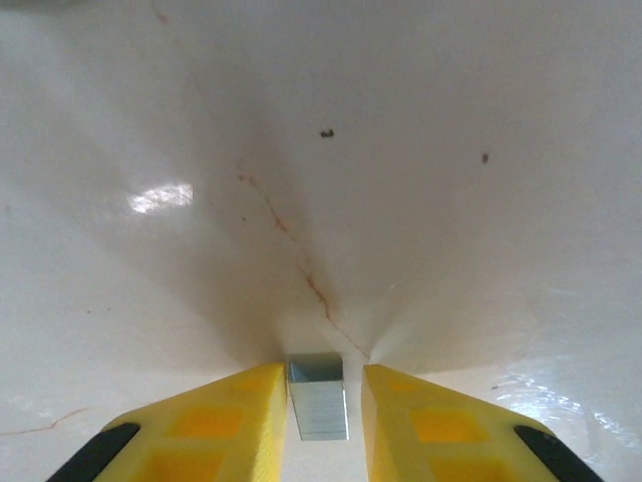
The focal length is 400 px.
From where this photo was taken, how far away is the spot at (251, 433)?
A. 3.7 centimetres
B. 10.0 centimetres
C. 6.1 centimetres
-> C.
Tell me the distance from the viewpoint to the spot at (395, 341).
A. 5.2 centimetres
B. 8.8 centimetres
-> B.
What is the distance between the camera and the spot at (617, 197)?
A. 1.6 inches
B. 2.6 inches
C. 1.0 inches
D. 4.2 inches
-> B.
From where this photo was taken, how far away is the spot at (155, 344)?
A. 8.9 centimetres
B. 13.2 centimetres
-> A.
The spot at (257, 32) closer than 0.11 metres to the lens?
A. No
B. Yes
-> B.
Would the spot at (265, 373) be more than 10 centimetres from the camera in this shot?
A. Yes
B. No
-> B.
